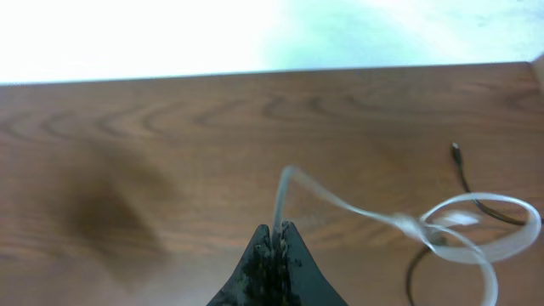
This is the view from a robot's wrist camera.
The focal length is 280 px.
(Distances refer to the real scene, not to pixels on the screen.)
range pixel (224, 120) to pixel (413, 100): 14.9 in
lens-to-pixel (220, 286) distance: 17.7 in
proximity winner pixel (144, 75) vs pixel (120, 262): pixel (120, 262)
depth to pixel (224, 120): 21.5 in
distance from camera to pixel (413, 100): 21.7 in
